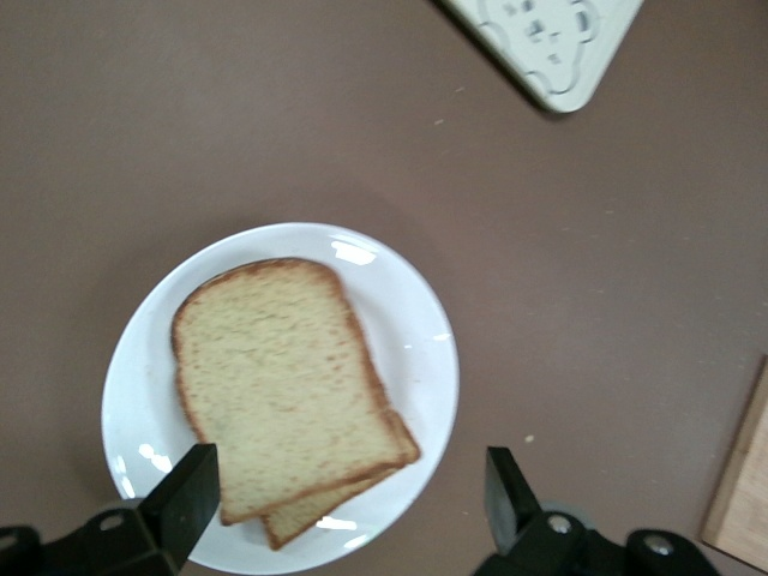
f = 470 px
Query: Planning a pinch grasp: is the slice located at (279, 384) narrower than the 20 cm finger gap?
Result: yes
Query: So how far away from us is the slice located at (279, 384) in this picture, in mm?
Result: Seen from the camera, the slice located at (279, 384) lies at a depth of 280 mm.
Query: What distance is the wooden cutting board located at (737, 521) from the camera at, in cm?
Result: From where the picture was taken, the wooden cutting board located at (737, 521) is about 53.7 cm away.
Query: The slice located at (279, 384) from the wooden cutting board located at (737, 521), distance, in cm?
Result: The actual distance between the slice located at (279, 384) and the wooden cutting board located at (737, 521) is close to 57.9 cm.
